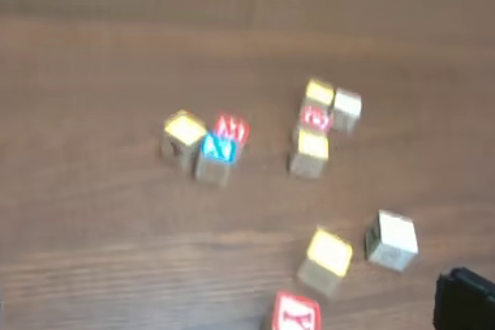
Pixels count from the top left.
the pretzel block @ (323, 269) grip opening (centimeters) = 3.0
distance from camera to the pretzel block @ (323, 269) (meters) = 0.312
